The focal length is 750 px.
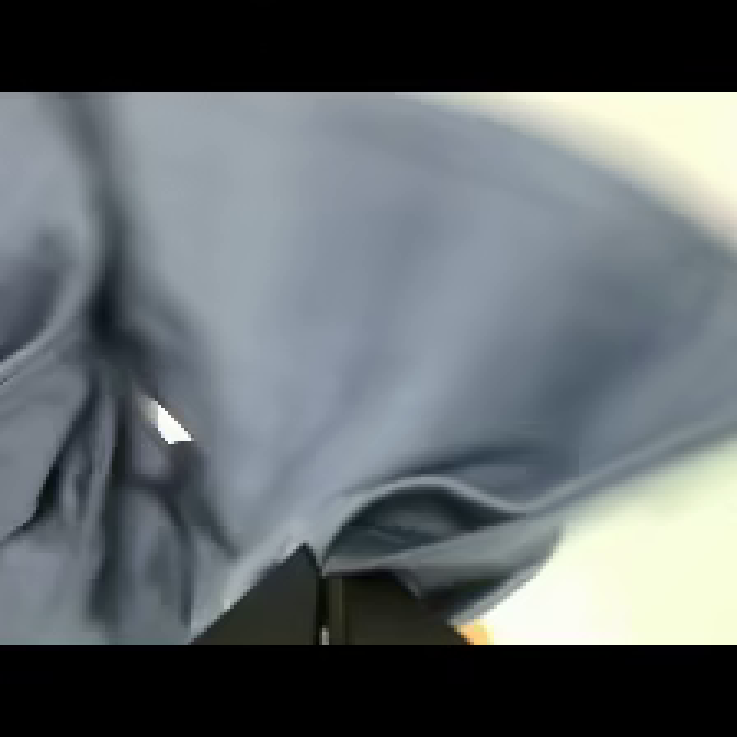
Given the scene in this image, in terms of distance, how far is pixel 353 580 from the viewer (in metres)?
0.162

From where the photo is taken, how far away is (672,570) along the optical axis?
21.4 cm

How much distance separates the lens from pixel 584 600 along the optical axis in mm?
232

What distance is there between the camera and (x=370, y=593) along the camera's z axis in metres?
0.153

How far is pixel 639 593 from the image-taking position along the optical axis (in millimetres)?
222

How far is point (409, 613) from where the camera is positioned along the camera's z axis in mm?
143

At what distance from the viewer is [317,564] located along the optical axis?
0.173m
